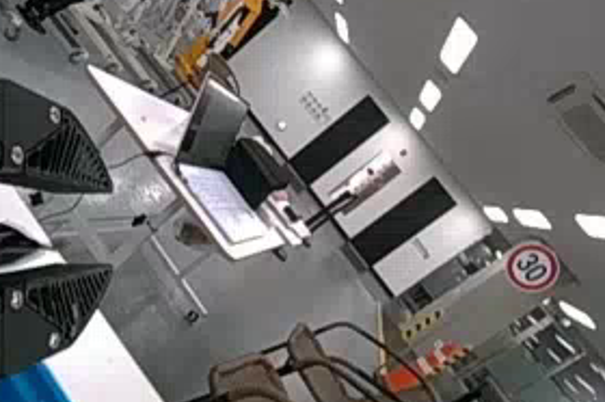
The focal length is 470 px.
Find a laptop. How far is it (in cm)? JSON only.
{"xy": [219, 111], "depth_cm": 123.8}
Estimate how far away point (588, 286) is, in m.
6.581
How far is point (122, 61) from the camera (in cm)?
426.2
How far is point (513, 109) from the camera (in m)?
4.714
